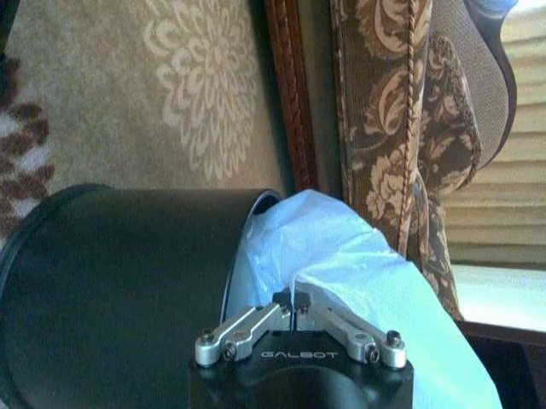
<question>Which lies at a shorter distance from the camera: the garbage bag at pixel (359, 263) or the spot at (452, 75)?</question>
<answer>The garbage bag at pixel (359, 263)</answer>
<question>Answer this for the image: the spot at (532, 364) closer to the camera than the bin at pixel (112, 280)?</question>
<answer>Nope</answer>
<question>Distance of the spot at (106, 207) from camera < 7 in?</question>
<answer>Nope</answer>
